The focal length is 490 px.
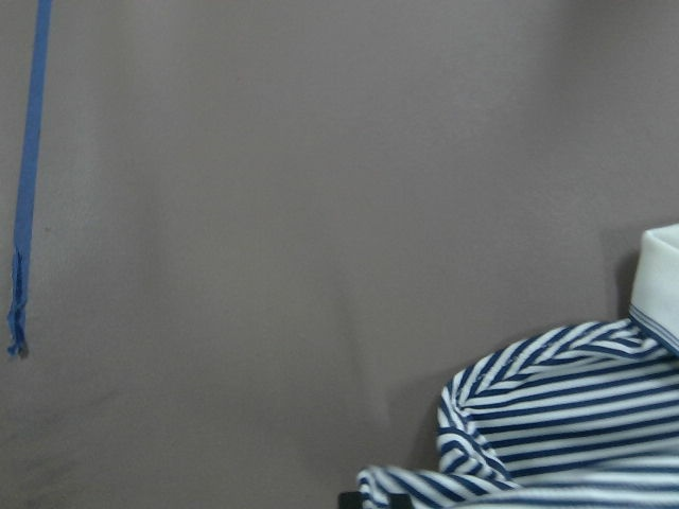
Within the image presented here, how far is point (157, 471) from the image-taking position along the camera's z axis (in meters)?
0.218

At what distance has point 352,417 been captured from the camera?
0.722ft

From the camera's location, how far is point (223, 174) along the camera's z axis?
266 millimetres

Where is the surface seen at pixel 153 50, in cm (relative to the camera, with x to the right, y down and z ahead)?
(-11.3, -12.5, 29.8)

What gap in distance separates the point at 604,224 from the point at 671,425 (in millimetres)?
94

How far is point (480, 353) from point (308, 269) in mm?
90

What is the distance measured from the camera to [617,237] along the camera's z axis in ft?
0.783

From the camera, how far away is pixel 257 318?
0.782 ft

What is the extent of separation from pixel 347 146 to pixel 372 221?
0.046 m

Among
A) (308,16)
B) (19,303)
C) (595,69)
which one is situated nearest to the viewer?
(19,303)

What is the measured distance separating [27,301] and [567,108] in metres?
0.299

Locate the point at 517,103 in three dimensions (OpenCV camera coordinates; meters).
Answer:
(0.096, -0.083, 0.267)

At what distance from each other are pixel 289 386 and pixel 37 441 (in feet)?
0.390

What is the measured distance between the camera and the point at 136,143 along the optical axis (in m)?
0.276

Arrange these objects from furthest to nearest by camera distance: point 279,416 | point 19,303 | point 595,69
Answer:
point 595,69, point 19,303, point 279,416

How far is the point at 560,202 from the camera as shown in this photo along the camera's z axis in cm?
24.6

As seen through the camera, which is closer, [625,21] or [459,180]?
[459,180]

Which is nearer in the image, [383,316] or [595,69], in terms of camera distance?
[383,316]

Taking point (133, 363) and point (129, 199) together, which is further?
point (129, 199)

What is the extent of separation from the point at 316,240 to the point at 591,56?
0.185 metres

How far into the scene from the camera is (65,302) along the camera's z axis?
248 millimetres

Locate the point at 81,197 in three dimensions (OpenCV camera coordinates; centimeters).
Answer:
(-14.0, -3.2, 26.8)

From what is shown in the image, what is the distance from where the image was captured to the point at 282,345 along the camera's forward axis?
0.233 metres
